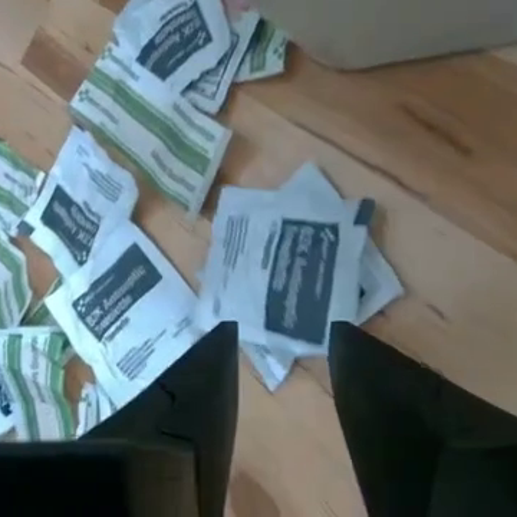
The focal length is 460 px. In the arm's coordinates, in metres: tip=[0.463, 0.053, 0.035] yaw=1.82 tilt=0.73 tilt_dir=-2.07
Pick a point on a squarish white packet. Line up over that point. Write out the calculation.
Squarish white packet: pixel (290, 276)
Spot straight below the gripper: (347, 332)
Gap right in the image ≈ -0.017 m
Gap up in the image ≈ 0.018 m
Image right, in the arm's axes = (cos(yaw), sin(yaw)) = (cos(1.82), sin(1.82)) = (-0.247, 0.969)
Image up, in the arm's axes = (-sin(yaw), cos(yaw)) = (-0.969, -0.247)
Move = gap right * image right + gap up * image up = -0.017 * (-0.247, 0.969) + 0.018 * (-0.969, -0.247) = (-0.013, -0.021) m
Goal = tip + move = (0.463, 0.053) + (-0.013, -0.021) = (0.450, 0.032) m
Distance to move = sqrt((-0.013)^2 + (-0.021)^2) = 0.025 m
Lined up to begin with (within 0.02 m)? 0.025 >= 0.02, so no
